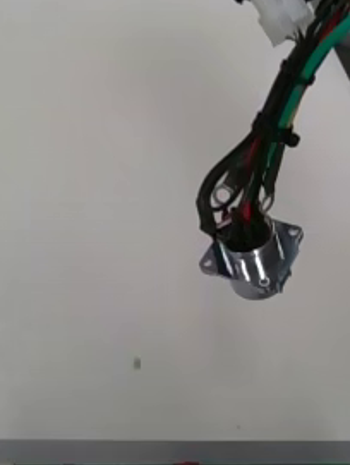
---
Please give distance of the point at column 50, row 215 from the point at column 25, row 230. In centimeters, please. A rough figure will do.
3 cm
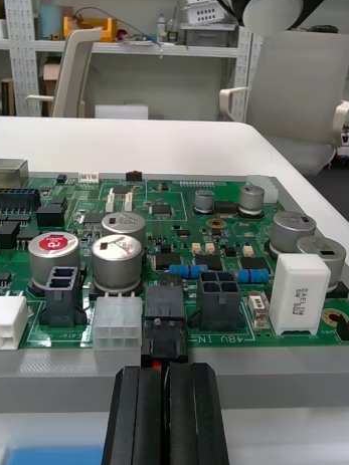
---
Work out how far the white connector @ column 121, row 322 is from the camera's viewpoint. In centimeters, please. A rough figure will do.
12 cm
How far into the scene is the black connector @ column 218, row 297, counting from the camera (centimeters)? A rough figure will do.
12 cm
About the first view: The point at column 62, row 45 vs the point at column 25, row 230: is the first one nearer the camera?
No
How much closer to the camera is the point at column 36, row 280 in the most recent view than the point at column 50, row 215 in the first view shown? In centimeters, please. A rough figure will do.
43 cm
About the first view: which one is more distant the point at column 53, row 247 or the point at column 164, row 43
The point at column 164, row 43
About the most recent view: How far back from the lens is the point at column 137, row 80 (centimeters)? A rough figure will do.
292 cm
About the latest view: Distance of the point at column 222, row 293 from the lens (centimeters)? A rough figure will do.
12 cm
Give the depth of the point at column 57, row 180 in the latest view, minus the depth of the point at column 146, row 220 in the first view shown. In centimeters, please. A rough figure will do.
-35 cm
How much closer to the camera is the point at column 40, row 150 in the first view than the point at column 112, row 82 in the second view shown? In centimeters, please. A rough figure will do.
228 cm
